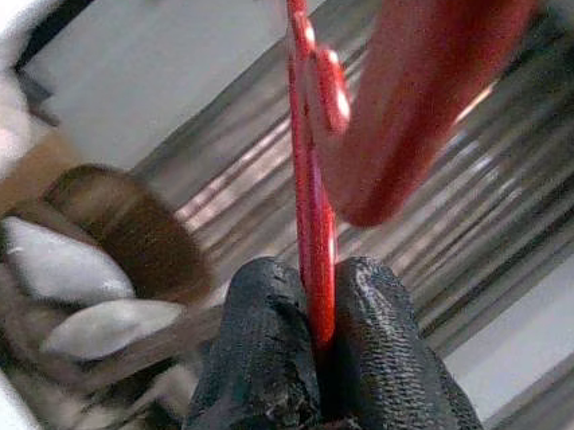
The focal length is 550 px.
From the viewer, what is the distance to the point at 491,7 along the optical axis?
0.157 ft

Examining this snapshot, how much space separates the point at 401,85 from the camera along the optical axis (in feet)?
0.175

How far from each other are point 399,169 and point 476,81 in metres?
0.012

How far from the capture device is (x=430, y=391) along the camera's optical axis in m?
0.062

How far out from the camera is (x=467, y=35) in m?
0.049

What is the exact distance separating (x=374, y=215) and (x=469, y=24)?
2.1 centimetres

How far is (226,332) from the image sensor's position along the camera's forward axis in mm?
70

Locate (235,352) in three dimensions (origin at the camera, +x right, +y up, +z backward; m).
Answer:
(-0.006, -0.017, -0.066)

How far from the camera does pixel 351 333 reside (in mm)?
70

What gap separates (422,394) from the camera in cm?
6.1

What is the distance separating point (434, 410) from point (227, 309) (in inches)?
1.18

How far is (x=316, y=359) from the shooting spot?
7.0 cm

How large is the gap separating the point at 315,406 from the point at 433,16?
0.136ft

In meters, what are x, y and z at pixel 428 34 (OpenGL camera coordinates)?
(0.013, 0.016, -0.050)

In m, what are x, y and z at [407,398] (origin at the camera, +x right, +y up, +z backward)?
(0.013, -0.021, -0.060)

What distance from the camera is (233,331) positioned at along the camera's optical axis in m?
0.069
